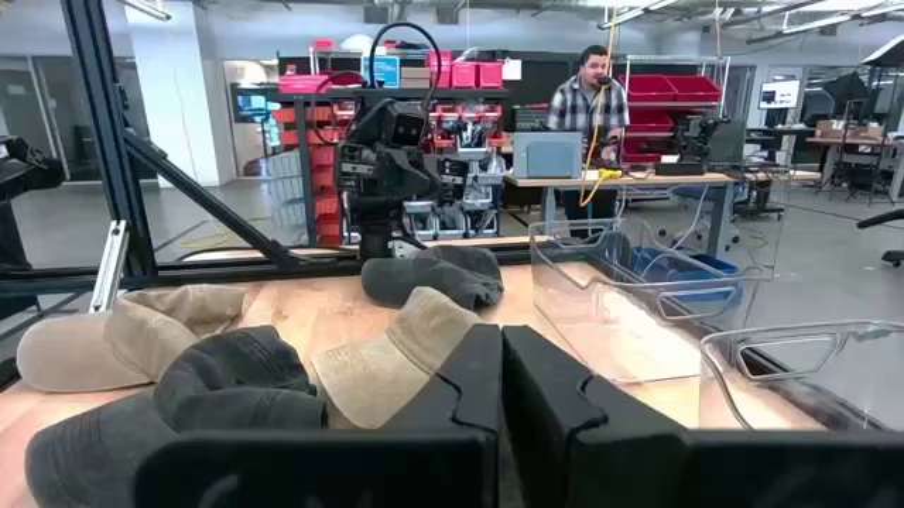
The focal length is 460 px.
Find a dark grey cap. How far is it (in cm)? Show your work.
Location: (449, 268)
Edges: (362, 274), (500, 279)
Size in the image = √((500 − 362)² + (279 − 274)²) = 138 px
Physical size ≈ 19.8 cm
Distance = focal length × physical size / size in the image = 460 × 19.8 / 138 = 66.0 cm
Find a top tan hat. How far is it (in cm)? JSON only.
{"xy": [108, 350], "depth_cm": 43.7}
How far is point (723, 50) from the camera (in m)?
4.349
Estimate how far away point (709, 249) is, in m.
3.172
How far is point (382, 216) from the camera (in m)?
0.724
